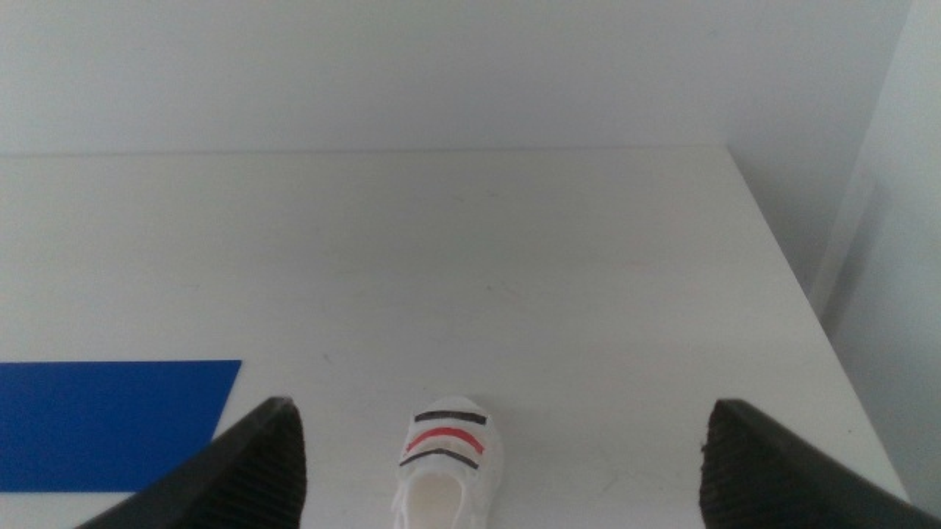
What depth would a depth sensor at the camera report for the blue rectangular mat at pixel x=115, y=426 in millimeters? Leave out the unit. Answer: 405
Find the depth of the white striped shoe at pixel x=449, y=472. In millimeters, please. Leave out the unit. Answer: 322
